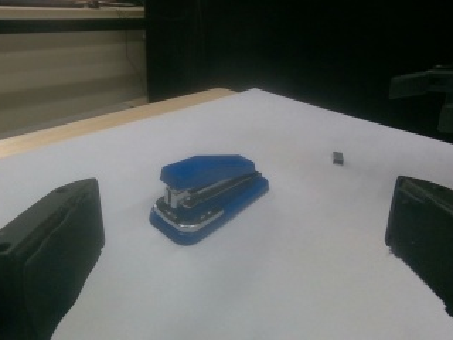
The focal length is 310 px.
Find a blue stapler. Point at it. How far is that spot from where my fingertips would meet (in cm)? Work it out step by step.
Where the fingertips would meet: pixel (240, 190), depth ≈ 11.4 cm
Blue stapler: pixel (214, 183), depth ≈ 29.5 cm
Forward = object depth − fingertip depth = 29.5 − 11.4 = 18.1 cm
Right of the fingertips ≈ -0.9 cm
Down from the fingertips ≈ 0.5 cm
Straight-line distance = √(forward² + right² + down²) = √(18.1² + (-0.9)² + 0.5²) = 18.1 cm
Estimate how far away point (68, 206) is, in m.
0.072
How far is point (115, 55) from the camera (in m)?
1.673
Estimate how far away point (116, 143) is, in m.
0.418
